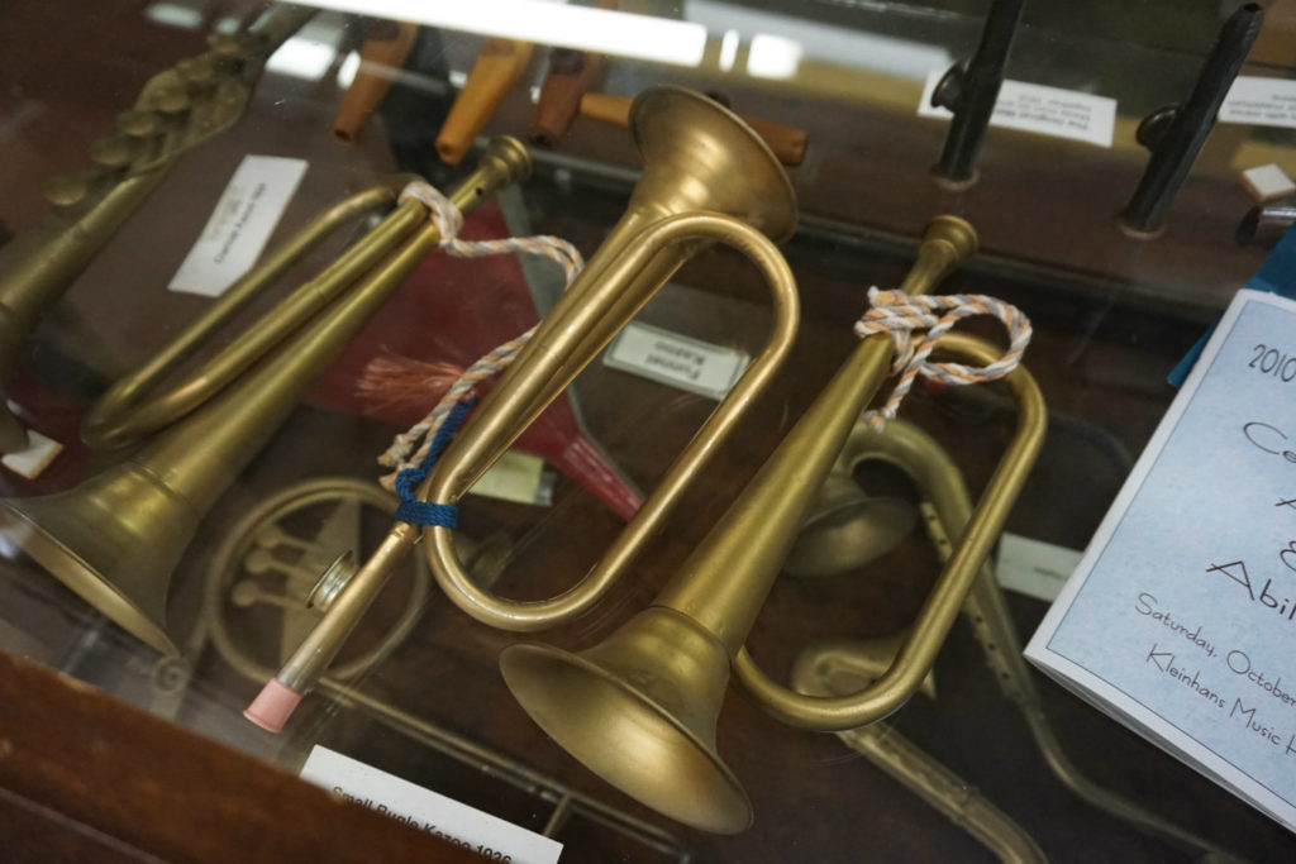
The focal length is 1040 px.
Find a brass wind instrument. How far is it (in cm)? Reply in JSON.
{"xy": [584, 320], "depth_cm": 35.5}
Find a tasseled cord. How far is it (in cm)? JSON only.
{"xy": [460, 392], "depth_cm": 39.8}
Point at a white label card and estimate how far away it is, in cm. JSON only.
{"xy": [1039, 110], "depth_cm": 49.2}
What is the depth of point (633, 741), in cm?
34.0
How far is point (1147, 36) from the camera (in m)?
0.490
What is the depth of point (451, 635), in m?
0.401
